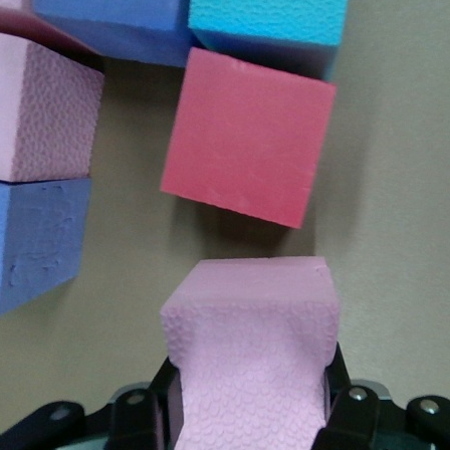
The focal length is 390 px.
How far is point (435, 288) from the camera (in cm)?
22.1
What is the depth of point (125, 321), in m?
0.232
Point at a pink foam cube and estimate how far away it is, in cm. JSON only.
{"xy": [29, 100], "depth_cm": 16.4}
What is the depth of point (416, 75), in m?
0.207
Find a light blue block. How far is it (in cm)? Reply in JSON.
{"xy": [20, 230], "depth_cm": 17.4}
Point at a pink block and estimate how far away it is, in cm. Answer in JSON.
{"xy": [252, 121], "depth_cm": 15.4}
